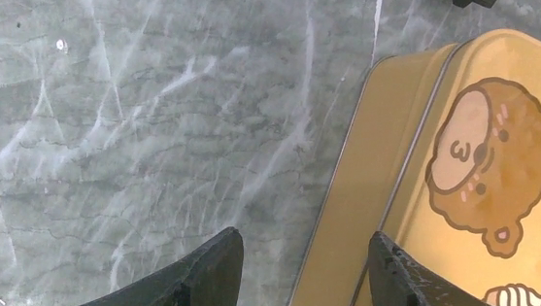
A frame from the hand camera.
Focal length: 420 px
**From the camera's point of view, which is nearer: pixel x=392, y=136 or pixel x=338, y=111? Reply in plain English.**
That would be pixel x=392, y=136.

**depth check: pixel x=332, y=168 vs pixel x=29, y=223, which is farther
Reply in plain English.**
I'd go with pixel x=332, y=168.

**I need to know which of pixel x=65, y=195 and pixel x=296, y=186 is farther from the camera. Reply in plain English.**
Pixel x=296, y=186.

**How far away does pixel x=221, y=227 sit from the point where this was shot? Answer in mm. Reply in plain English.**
That's 196mm.

